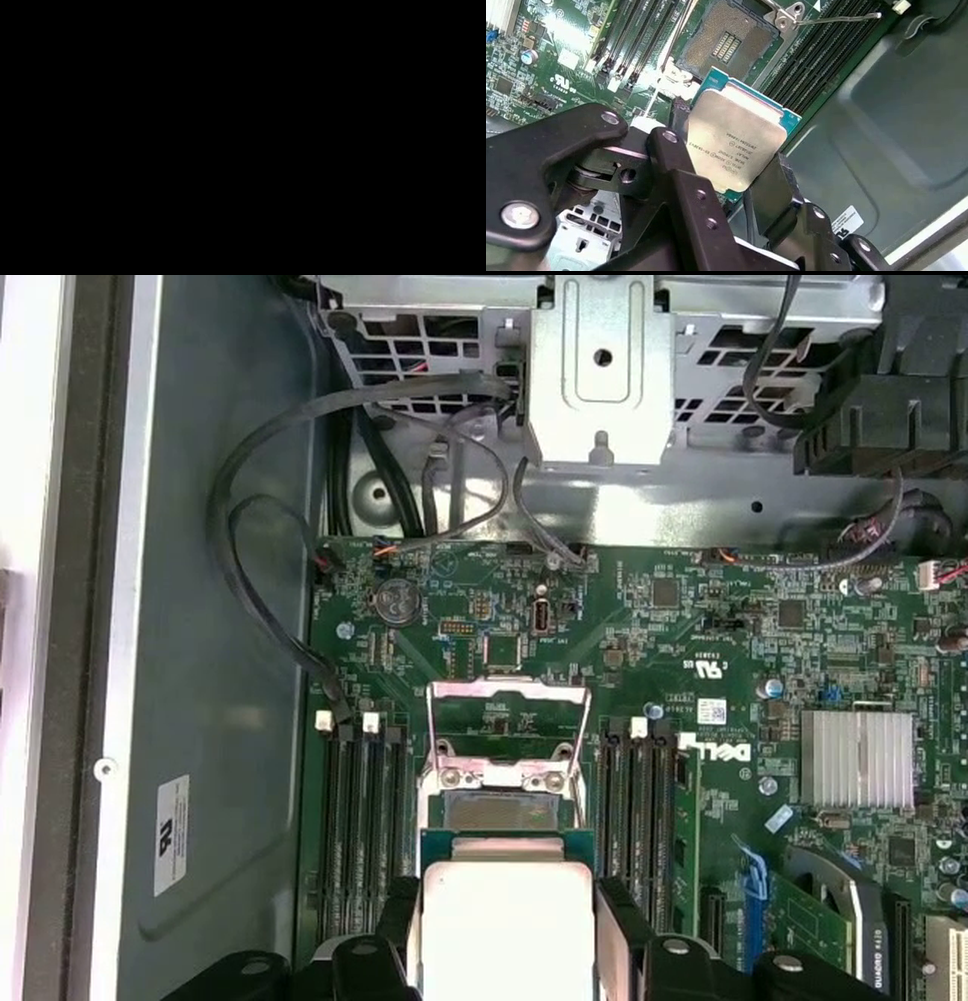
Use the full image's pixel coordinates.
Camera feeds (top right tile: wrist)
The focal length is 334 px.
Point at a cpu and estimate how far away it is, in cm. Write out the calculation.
Pixel: (735, 142)
Opposite edges: (690, 114), (770, 160)
Span in pixels = √((770 − 690)² + (160 − 114)²) = 92 px
Actual span ≈ 4.2 cm
Distance = focal length × actual span ÷ span in pixels = 334 × 4.2 ÷ 92 = 15.2 cm
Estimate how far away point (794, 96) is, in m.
0.257
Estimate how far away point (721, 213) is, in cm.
8.4
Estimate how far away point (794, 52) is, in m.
0.241
